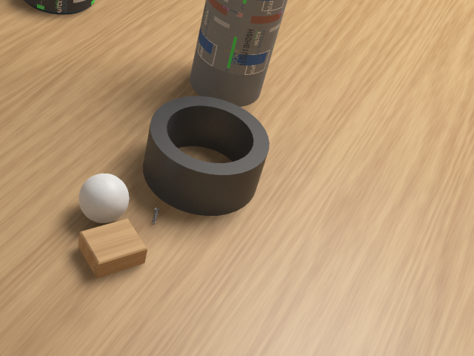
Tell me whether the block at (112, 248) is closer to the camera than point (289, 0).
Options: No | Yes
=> Yes
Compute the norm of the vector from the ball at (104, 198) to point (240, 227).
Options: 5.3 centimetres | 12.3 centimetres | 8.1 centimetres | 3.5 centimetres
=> 12.3 centimetres
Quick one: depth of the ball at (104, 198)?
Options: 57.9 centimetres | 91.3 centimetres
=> 57.9 centimetres
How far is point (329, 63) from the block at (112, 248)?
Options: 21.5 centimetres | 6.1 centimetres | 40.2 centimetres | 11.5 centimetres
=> 40.2 centimetres
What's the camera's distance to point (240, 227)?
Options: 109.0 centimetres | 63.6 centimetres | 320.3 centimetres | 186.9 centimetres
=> 63.6 centimetres
